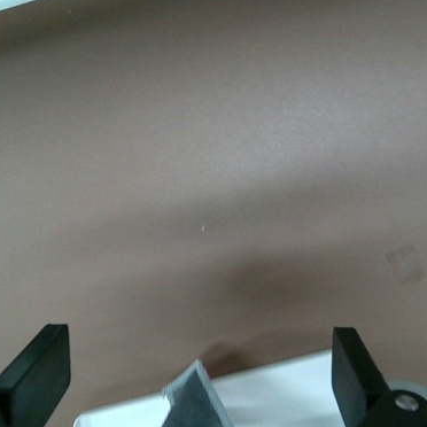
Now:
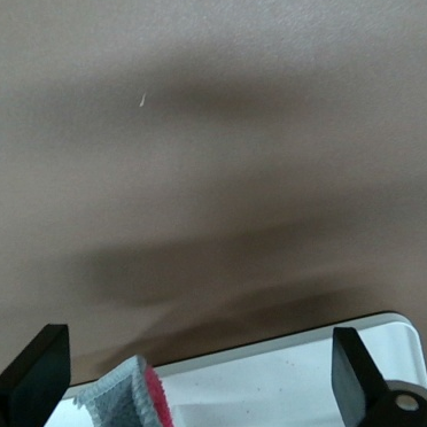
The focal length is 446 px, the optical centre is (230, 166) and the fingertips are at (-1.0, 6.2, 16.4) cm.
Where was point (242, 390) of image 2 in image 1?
[256, 398]
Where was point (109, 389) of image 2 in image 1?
[180, 384]
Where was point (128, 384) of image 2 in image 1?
[192, 379]
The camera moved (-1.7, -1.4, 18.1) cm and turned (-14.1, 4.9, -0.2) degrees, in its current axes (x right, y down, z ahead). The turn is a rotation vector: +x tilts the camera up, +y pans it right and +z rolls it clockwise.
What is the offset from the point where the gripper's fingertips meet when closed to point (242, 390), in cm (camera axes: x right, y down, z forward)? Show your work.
Match in image 1: (256, 398)
Lens distortion: small
Corrected for the turn = (256, 398) rotated by (14.1, -4.9, 0.2) degrees = (216, 272)
Disparity in y = 272 − 390 = -118 px
Pixels from centre = 272 − 166 = 106 px
Depth = (focal length × move down − pixels from centre × move ahead) ÷ disparity = (446 × (-1.4) − 106 × 18.1) ÷ (-118) = (-624.4 − 1918.6) ÷ (-118) = -2543 ÷ (-118) = 21.6 cm
Right of the camera = (x − centre x) × depth ÷ focal length = (242 − 230) × 21.6 ÷ 446 = 0.6 cm
Down from the camera = (y − centre y) × depth ÷ focal length = (390 − 166) × 21.6 ÷ 446 = 10.8 cm
From the fingertips = (right, down, depth) − fingertips = (0.6, 10.8, 21.6) − (-1.0, 6.2, 16.4) = (1.6, 4.6, 5.2) cm
Between the fingers? no
